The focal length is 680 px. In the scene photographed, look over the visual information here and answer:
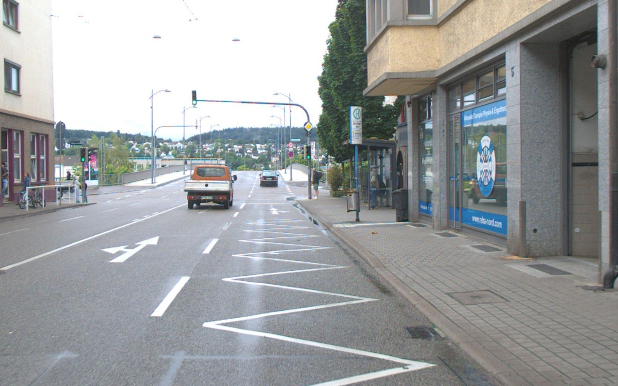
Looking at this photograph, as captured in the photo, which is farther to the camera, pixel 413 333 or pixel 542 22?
pixel 542 22

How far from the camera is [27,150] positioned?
35.2m

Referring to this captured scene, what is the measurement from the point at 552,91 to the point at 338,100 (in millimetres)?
27026

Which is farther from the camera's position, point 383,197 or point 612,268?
point 383,197

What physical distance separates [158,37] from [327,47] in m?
13.0

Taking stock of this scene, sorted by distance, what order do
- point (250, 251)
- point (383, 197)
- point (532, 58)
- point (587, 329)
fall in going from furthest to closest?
point (383, 197)
point (250, 251)
point (532, 58)
point (587, 329)

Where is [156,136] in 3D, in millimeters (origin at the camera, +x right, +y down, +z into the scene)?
(-15026, -5340, 66256)

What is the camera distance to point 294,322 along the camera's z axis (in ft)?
23.8

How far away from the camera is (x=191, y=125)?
6663 cm

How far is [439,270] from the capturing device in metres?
10.7

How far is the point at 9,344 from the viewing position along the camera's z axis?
6106 mm

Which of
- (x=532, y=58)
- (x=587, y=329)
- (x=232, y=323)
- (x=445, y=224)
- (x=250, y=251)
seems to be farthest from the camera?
(x=445, y=224)

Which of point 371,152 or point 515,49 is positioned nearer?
point 515,49

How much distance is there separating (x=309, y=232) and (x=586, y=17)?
10523 mm

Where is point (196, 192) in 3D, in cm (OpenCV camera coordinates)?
(-501, -2, 3007)

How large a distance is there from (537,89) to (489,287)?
4012 millimetres

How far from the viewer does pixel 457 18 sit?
15.3 metres

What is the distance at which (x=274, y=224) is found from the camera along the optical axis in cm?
2136

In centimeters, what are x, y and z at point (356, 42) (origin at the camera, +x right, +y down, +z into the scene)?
(226, -687, 3246)

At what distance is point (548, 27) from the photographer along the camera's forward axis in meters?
10.4

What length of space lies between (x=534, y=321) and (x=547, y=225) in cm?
479

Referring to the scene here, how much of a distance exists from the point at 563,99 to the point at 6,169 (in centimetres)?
2891

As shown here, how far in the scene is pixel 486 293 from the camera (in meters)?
8.57
